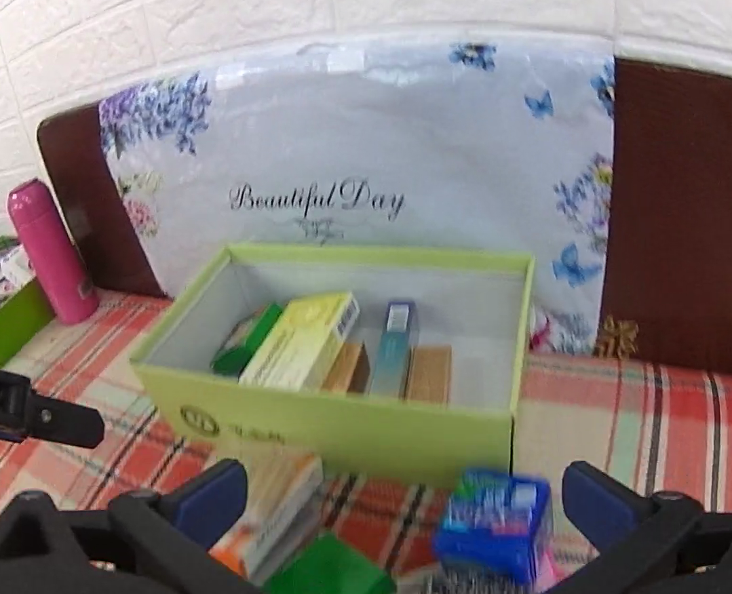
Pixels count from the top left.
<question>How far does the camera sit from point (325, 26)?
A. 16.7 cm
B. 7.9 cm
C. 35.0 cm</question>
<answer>C</answer>
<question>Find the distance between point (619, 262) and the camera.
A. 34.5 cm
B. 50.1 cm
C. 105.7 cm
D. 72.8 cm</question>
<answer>A</answer>
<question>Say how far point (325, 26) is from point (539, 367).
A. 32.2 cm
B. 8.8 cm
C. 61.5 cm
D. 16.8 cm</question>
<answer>A</answer>
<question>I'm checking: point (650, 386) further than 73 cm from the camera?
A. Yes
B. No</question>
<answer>B</answer>
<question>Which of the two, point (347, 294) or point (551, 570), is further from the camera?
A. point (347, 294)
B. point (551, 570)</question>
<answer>A</answer>
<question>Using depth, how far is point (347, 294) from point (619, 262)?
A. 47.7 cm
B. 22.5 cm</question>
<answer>B</answer>
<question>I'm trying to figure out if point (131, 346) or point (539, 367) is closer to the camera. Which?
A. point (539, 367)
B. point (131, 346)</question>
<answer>A</answer>
